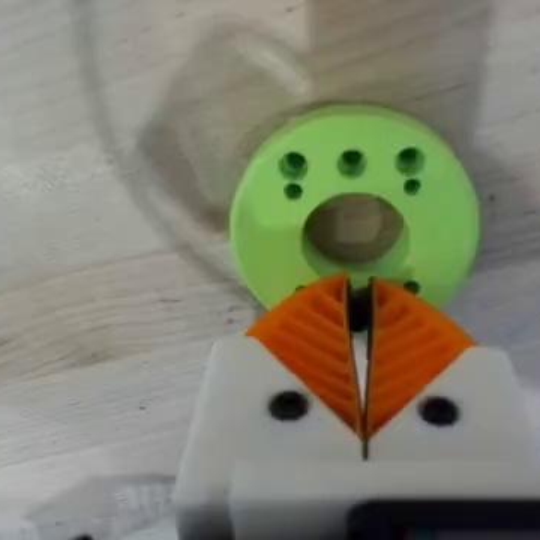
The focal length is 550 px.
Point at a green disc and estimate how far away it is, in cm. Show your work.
Position in the image: (351, 149)
Opposite edges: (233, 206), (477, 204)
Span in pixels = √((477 - 233)² + (206 - 204)²) = 244 px
Real span ≈ 8.4 cm
Distance = focal length × real span / span in pixels = 550 × 8.4 / 244 = 18.9 cm
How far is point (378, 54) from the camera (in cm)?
18.3
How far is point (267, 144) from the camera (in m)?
0.182
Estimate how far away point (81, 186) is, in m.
0.204
